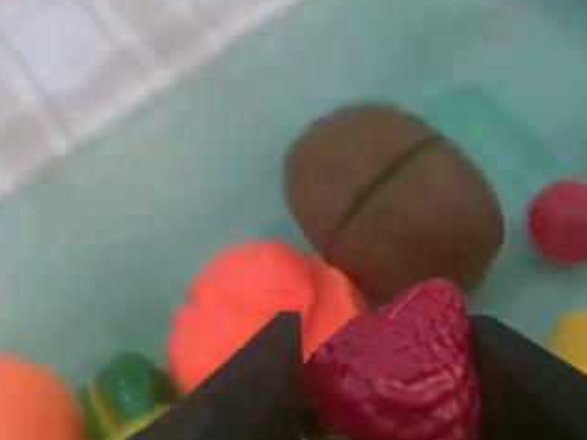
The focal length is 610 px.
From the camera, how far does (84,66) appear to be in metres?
0.256

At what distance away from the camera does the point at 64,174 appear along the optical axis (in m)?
0.234

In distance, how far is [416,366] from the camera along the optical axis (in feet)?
0.307

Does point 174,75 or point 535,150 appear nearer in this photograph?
point 535,150

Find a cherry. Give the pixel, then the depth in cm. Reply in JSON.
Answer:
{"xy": [571, 220], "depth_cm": 17.0}

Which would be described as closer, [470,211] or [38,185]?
[470,211]

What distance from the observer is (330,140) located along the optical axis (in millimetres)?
166

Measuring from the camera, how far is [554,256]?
0.176m

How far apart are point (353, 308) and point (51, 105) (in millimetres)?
162

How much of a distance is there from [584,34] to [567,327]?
0.117m

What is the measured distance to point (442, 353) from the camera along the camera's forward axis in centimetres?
9.5

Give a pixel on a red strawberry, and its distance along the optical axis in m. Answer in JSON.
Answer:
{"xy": [388, 381], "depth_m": 0.093}

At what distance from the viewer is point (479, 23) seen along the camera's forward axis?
23.2 cm

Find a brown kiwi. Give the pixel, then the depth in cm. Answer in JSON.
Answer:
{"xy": [394, 198], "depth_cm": 15.3}

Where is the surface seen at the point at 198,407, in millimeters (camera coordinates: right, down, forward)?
(-11, 22, 69)

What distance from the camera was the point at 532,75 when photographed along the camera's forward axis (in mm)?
219

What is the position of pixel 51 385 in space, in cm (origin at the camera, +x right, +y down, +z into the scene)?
(-6.5, 4.4, 16.3)

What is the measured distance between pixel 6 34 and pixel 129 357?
0.174 metres

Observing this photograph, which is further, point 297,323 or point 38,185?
point 38,185

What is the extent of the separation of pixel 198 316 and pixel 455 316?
8.4 centimetres
